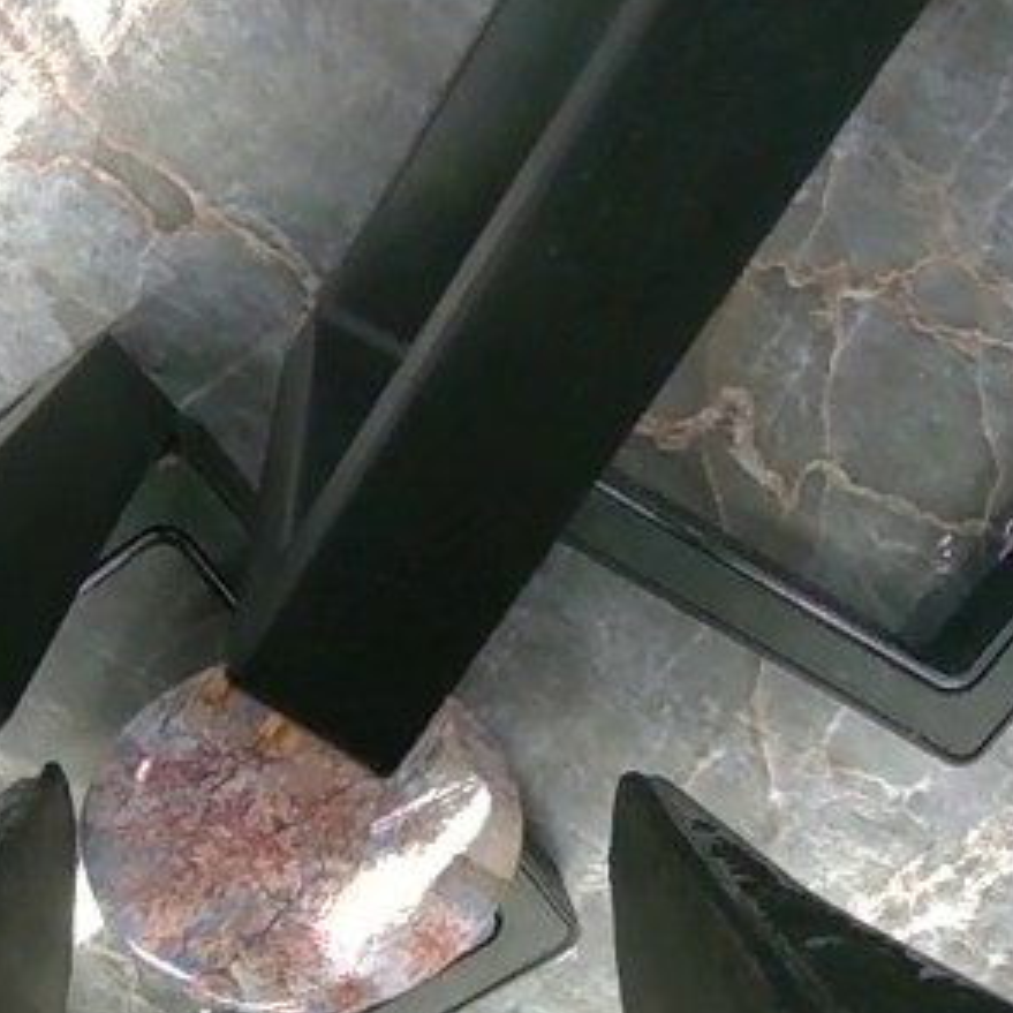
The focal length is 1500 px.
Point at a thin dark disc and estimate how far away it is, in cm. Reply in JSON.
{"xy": [292, 876], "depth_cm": 14.8}
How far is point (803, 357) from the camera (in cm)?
14.3
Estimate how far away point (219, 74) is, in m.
0.133
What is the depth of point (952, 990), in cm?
9.3
